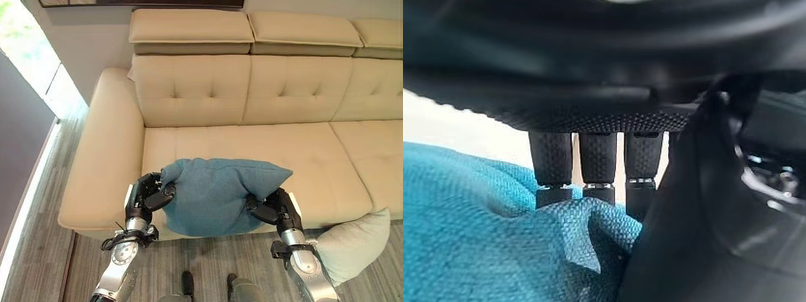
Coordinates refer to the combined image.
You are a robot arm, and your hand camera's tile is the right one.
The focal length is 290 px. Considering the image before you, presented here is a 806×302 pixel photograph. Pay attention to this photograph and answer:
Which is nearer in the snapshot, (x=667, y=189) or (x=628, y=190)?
(x=667, y=189)

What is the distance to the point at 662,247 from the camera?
0.08 metres

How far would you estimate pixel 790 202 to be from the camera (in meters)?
0.06

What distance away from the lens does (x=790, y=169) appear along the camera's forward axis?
0.214 feet

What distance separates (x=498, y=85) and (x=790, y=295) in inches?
3.30

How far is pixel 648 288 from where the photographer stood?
82mm

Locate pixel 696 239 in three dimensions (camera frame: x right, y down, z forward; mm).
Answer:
(22, 22, 69)

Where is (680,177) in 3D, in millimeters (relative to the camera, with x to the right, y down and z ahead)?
(19, 7, 73)

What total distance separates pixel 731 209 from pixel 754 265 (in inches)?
0.58

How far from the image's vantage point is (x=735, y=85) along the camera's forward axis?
6.5cm

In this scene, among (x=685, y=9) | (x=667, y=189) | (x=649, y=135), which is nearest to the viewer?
(x=685, y=9)

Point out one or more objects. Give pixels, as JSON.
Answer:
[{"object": "teal cloth", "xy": [437, 258]}]

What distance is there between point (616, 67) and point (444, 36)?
35mm

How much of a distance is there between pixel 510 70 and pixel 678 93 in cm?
3.8

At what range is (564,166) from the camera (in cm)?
12.4

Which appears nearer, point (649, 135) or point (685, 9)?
point (685, 9)

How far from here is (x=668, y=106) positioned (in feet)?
0.24

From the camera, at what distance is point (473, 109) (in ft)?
0.25
